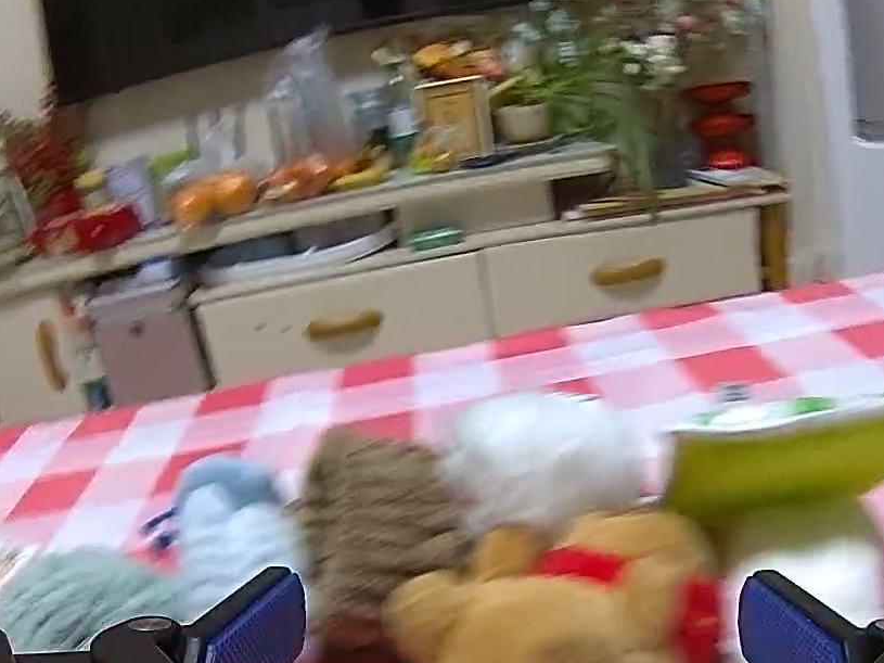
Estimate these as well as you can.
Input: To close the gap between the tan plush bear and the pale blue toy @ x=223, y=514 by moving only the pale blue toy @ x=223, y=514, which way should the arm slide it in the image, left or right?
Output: Right.
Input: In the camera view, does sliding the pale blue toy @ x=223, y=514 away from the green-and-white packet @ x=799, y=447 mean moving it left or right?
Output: Left.
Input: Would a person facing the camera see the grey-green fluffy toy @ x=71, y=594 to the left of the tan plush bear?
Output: No.
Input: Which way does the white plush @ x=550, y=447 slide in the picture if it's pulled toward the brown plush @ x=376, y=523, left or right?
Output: Left.
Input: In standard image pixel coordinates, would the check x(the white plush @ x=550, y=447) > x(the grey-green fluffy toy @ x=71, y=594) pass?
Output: Yes.
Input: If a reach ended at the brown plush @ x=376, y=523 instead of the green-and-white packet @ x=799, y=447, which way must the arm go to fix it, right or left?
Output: Right.
